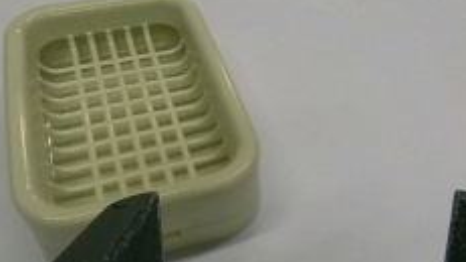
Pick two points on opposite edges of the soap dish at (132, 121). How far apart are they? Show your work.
Physical size ≈ 8.6 cm
Edges: (7, 134), (246, 115)
Apparent size = √((246 − 7)² + (134 − 115)²) = 240 px
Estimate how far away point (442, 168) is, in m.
0.198
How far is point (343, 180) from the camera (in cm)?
19.1
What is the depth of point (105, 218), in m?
0.087
